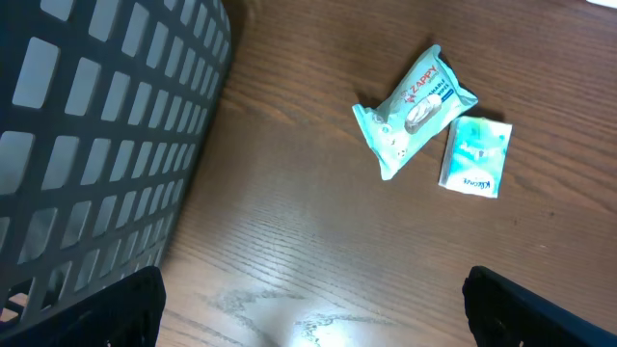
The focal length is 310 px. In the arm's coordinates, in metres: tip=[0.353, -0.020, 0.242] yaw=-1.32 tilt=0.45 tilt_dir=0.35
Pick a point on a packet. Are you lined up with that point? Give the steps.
Packet: pixel (427, 101)
Spot straight below the gripper: (321, 203)
Error right in the picture ~ 0.101 m
Error up in the picture ~ 0.103 m
Picture right, in the arm's axes = (cos(yaw), sin(yaw)) = (cos(-1.32), sin(-1.32)) = (0.248, -0.969)
Picture up, in the arm's axes = (-sin(yaw), cos(yaw)) = (0.969, 0.248)
Move = error right * picture right + error up * picture up = 0.101 * (0.248, -0.969) + 0.103 * (0.969, 0.248) = (0.125, -0.072) m
Goal = tip + move = (0.353, -0.020) + (0.125, -0.072) = (0.478, -0.092) m
Distance to move = sqrt(0.125**2 + (-0.072)**2) = 0.144 m
Lined up (within 0.02 m)? 0.144 >= 0.02, so no
